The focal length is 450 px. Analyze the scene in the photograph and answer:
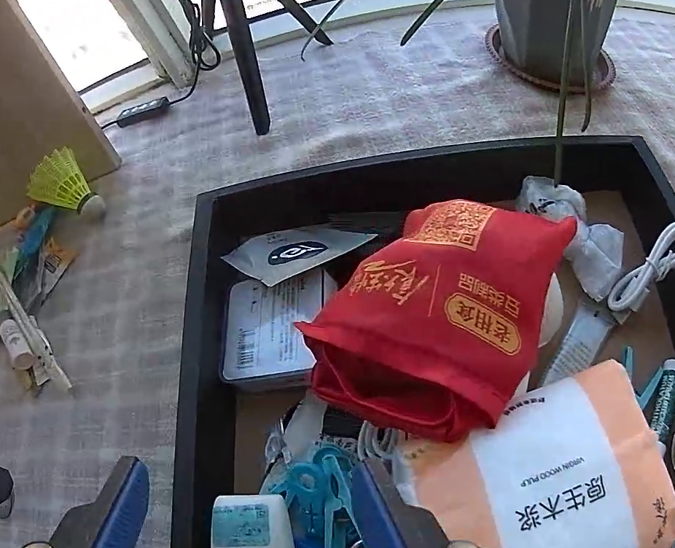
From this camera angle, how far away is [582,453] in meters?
0.141

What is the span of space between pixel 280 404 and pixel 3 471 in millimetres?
160

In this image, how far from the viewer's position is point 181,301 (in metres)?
0.313

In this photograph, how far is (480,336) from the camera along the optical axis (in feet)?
0.532

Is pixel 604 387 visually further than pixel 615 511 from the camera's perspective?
Yes

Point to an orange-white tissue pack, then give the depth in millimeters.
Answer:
(560, 468), 140 millimeters

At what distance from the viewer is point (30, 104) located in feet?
1.112

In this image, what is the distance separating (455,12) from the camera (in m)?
0.445

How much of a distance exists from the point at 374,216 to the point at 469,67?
211 millimetres

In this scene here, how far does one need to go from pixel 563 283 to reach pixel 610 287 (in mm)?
32

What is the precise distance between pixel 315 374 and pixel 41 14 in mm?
514

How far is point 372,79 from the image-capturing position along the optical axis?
40.1cm

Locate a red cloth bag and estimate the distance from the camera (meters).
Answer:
(444, 315), 0.169 meters

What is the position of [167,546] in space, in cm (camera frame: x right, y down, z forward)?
(-10.0, 16.6, 22.2)

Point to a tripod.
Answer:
(240, 38)

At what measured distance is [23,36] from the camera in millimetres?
289

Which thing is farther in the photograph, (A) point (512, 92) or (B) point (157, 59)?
(B) point (157, 59)

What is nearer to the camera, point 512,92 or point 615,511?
point 615,511

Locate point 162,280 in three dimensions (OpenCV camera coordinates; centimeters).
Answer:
(-13.2, 0.3, 32.5)

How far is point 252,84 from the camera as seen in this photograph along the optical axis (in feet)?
1.193
